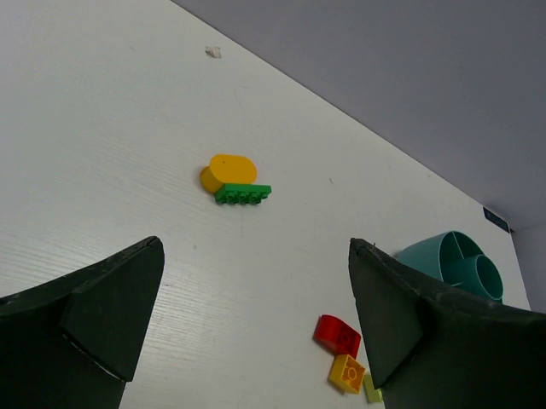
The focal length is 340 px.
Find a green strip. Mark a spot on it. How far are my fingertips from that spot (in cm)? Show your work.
Where the fingertips would meet: pixel (254, 245), depth ~ 14.9 cm
Green strip: pixel (243, 194), depth ~ 39.6 cm
Ahead = object depth - fingertip depth = 39.6 - 14.9 = 24.7 cm
Right of the fingertips ~ -2.2 cm
Down from the fingertips ~ -3.2 cm
Straight-line distance = sqrt(ahead**2 + right**2 + down**2) = sqrt(24.7**2 + (-2.2)**2 + (-3.2)**2) = 25.0 cm
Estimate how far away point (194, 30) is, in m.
0.501
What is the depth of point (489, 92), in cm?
56.1
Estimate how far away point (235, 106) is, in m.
0.486
